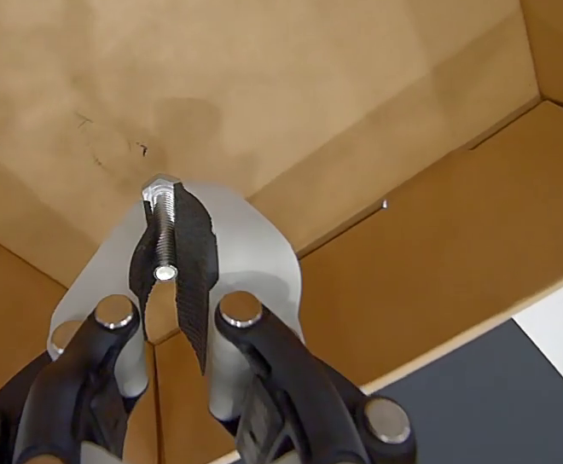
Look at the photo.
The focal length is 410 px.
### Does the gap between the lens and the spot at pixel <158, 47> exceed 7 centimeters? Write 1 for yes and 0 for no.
1

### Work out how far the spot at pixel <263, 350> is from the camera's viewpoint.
About 8.1 centimeters.

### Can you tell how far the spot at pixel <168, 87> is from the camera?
About 12.8 centimeters.

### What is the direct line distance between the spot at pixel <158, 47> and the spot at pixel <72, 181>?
About 5.6 centimeters.

